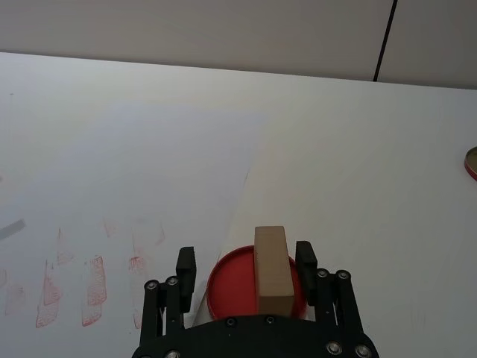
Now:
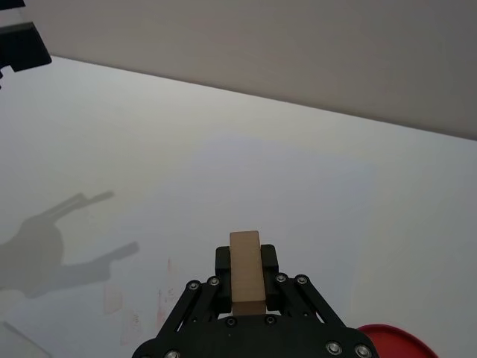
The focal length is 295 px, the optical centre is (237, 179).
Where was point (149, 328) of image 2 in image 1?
[34, 295]
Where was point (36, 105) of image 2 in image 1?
out of view
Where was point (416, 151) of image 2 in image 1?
[302, 94]
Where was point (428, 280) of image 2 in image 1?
[300, 203]
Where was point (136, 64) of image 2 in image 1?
[26, 45]
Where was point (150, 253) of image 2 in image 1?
[38, 228]
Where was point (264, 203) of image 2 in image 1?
[156, 163]
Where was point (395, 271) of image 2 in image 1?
[273, 201]
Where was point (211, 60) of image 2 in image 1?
[103, 32]
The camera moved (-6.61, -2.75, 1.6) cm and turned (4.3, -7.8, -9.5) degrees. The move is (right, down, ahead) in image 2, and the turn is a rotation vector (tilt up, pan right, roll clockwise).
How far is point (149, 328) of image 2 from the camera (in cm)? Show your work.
Same point in image 1: (34, 295)
Lens distortion: small
Corrected for the turn = (34, 295) rotated by (-4.3, 7.8, 9.5) degrees = (67, 280)
Shift in x = 67 - 149 = -82 px
Pixels from centre = 67 - 237 = -170 px
Depth = (focal length × move right - pixels from centre × move ahead) / shift = (295 × (-6.61) - (-170) × 1.6) / (-82) = (-1949.95 - (-272)) / (-82) = -1677.95 / (-82) = 20.5 cm
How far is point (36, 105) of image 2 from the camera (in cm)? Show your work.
Same point in image 1: out of view, so can't triangulate
Depth by eye ≈ 47.1 cm
